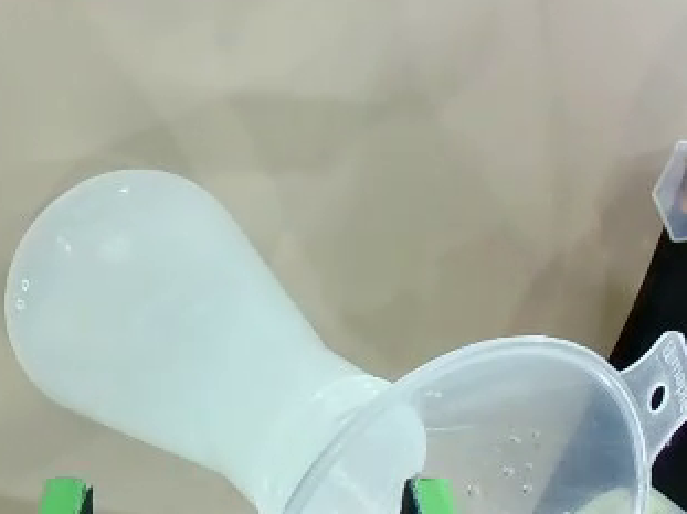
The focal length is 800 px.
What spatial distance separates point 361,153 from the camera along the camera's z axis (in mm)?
378

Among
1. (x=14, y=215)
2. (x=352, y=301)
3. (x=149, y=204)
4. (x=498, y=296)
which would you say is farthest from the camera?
(x=498, y=296)

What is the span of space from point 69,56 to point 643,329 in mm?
454

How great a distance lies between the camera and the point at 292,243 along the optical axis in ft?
1.205

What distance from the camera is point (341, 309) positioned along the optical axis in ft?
1.294

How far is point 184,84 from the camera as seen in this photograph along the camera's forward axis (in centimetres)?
31.8

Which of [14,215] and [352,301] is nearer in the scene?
[14,215]

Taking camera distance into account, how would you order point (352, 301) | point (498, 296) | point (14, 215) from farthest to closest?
point (498, 296), point (352, 301), point (14, 215)

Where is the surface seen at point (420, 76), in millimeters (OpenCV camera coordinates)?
(39, -89, 388)

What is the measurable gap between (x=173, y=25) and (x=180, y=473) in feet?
0.670

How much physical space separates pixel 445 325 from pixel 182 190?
180mm

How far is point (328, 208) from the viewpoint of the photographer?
37.5 cm

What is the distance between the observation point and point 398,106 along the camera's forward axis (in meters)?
0.384

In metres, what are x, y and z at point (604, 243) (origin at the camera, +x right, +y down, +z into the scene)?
(0.173, -0.010, 0.511)

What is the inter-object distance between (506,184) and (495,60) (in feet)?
0.228

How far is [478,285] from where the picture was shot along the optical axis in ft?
1.465

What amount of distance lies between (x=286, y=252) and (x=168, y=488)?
12.5cm

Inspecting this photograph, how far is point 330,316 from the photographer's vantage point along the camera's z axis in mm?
391

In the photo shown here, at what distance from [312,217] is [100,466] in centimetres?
15.0

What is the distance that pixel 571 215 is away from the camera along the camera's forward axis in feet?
1.582

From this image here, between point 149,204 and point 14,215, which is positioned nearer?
point 14,215

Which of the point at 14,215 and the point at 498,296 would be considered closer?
the point at 14,215

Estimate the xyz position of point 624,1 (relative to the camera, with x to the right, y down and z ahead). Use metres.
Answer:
(0.180, -0.161, 0.468)
